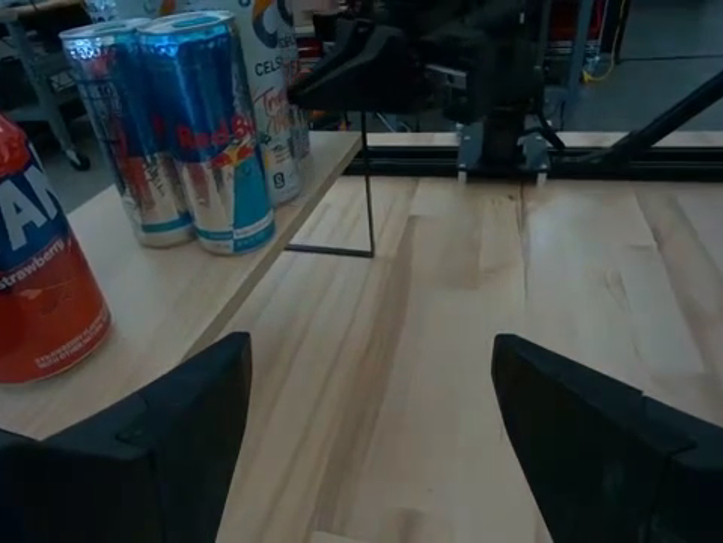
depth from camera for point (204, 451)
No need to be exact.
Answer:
Somewhere near 3 inches.
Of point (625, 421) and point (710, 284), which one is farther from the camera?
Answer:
Looks like point (710, 284).
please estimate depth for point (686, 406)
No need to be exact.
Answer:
It's roughly 15 inches from the lens.
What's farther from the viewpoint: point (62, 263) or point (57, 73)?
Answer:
Point (57, 73) is deeper.
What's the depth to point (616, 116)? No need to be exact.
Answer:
Looks like 118 inches.
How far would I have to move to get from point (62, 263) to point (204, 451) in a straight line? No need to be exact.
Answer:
Close to 7 inches.
